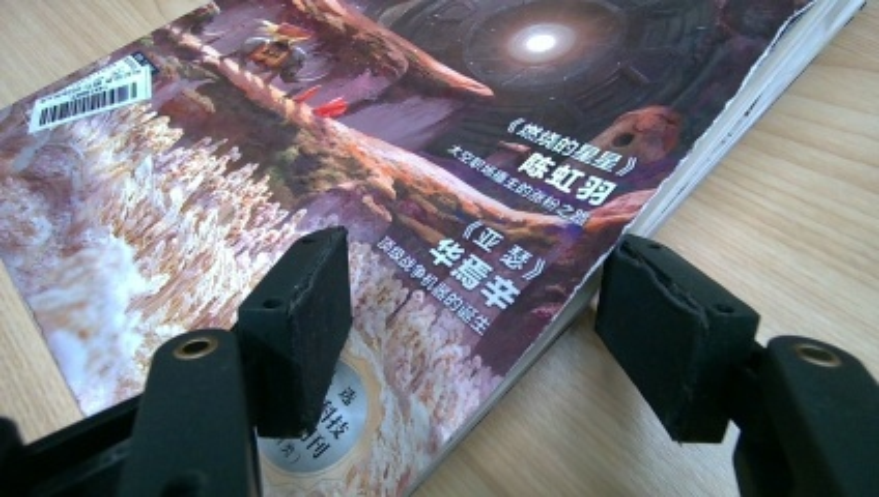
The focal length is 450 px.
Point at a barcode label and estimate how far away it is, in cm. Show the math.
Location: (92, 94)
Endpoints: (33, 108), (155, 71)
Size in pixels = sqrt((155 - 33)^2 + (108 - 71)^2) = 127 px
Real size: about 4.5 cm
Distance = focal length * real size / size in pixels = 450 * 4.5 / 127 = 15.9 cm
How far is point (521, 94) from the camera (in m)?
0.130
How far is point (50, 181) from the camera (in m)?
0.138
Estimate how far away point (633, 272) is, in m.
0.080
